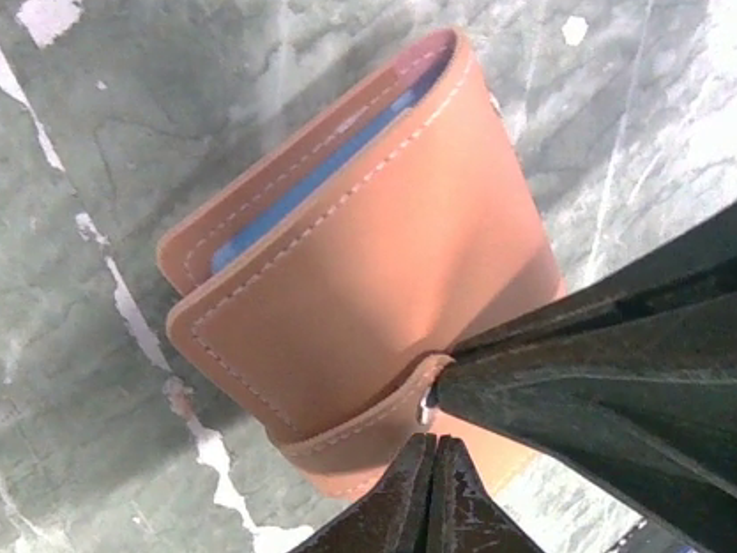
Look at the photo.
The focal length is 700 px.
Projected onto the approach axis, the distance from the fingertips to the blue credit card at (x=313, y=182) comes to 2.6 centimetres.
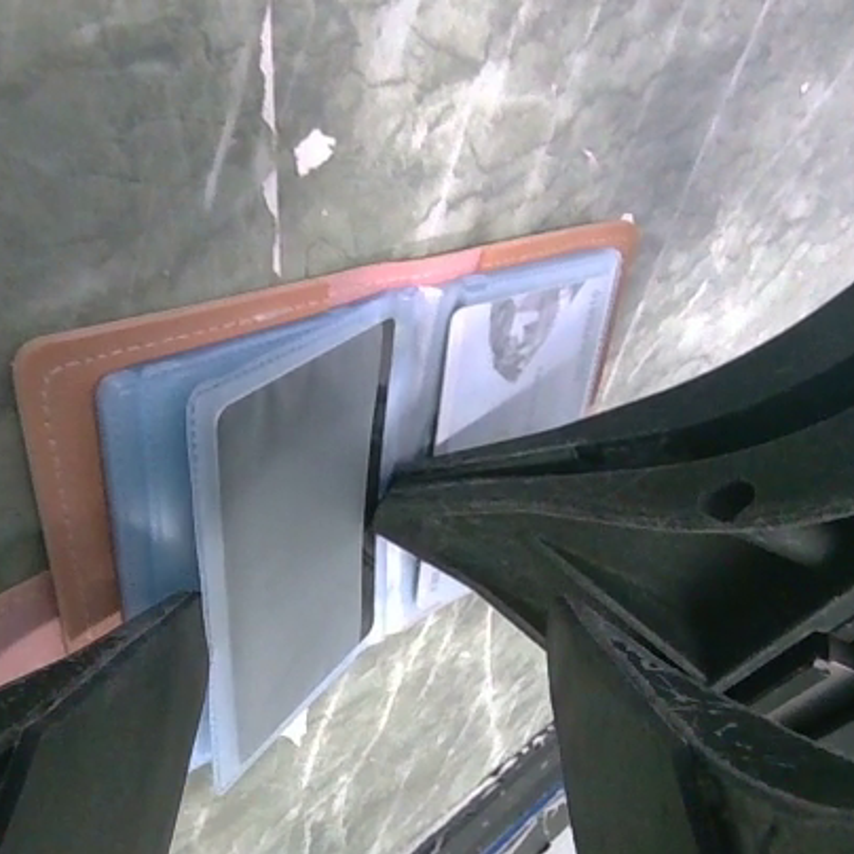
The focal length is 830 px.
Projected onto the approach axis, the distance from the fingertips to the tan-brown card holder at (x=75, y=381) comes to 1.7 centimetres.
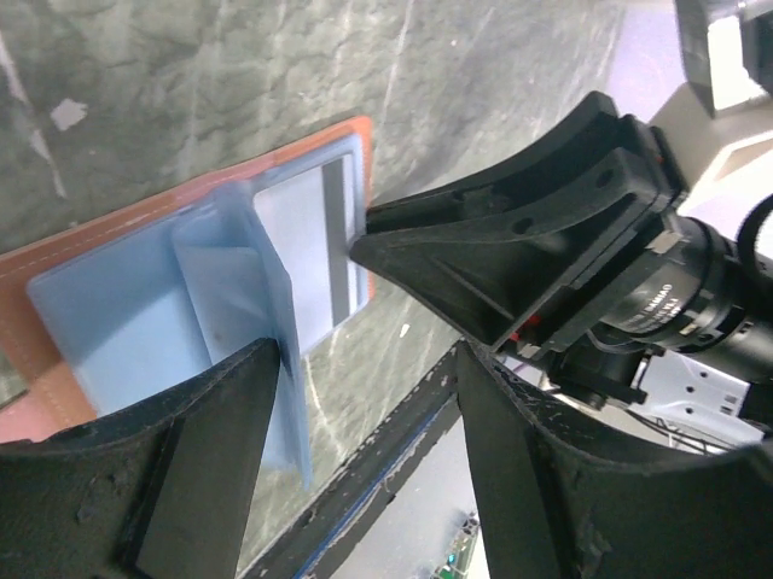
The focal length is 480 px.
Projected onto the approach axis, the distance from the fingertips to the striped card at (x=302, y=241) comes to 5.9 centimetres.
